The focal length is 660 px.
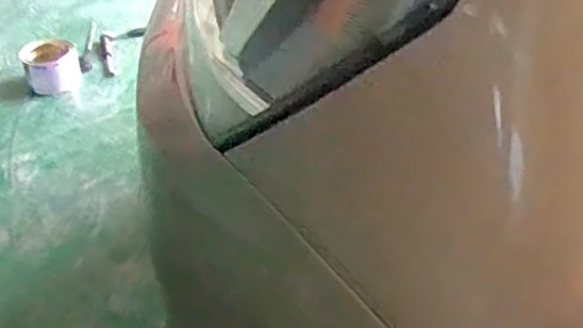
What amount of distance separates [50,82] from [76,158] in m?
0.296

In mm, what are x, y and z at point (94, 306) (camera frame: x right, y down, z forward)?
(-359, 258, 1160)

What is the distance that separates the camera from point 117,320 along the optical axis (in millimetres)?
1087

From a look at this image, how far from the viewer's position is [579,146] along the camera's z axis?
66.0 centimetres

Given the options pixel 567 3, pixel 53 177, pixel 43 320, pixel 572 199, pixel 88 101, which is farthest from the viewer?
pixel 88 101

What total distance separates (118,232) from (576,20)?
2.755 feet

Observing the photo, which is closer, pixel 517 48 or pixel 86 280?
pixel 517 48

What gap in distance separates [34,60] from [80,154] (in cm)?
35.1

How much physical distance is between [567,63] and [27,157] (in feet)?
3.658

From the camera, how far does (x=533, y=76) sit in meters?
0.646

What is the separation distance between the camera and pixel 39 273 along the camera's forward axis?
1.158 m

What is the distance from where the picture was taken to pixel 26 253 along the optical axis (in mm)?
1211

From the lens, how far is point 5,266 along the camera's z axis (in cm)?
118.9

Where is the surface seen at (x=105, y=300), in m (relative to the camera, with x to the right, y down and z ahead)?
(-0.339, 0.250, 1.169)

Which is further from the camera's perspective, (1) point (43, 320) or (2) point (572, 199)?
(1) point (43, 320)

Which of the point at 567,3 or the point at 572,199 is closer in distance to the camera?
the point at 567,3

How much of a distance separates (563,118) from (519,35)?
0.094 m

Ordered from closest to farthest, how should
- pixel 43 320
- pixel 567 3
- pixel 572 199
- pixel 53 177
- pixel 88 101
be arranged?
pixel 567 3 < pixel 572 199 < pixel 43 320 < pixel 53 177 < pixel 88 101

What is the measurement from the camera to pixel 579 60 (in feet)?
2.070

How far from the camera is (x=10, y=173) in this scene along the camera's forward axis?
1.357 m

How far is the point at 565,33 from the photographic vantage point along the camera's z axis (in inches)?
24.47

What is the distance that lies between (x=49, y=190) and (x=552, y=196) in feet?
3.252

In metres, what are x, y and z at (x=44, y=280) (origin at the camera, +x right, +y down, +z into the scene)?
(-0.450, 0.212, 1.154)
